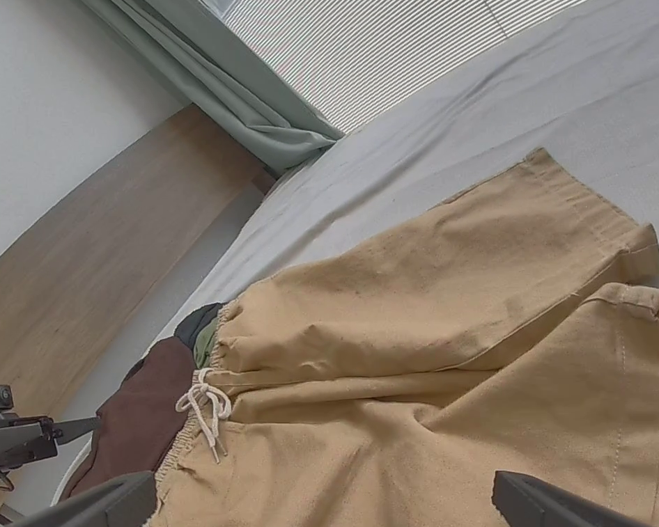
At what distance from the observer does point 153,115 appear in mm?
1218

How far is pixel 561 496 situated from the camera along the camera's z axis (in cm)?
6.1

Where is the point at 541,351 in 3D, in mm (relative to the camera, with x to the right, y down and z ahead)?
(106, 42, 160)

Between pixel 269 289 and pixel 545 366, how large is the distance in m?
0.372

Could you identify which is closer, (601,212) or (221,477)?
(601,212)

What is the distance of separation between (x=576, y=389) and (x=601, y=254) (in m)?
0.082

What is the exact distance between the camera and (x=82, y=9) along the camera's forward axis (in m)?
1.104

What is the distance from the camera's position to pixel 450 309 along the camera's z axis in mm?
268

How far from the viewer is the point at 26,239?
31.91 inches

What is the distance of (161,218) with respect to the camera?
1.102 metres

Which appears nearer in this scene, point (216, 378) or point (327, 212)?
point (216, 378)

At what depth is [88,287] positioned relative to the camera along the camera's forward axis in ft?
2.904

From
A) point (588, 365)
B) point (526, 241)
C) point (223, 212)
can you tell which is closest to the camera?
point (588, 365)

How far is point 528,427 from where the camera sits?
0.507 ft

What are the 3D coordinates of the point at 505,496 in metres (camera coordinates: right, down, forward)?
(0.046, 0.060, 0.077)

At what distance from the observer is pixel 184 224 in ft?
3.779

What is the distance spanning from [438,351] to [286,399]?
0.157 m

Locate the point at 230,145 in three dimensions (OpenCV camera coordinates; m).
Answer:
(-0.386, -0.468, 1.376)

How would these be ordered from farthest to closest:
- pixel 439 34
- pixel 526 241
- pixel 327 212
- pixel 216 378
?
pixel 439 34 → pixel 327 212 → pixel 216 378 → pixel 526 241

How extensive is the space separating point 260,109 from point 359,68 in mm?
373

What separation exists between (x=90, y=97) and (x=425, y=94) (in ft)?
3.610

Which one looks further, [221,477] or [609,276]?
[221,477]

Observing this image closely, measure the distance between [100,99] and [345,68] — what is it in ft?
2.818
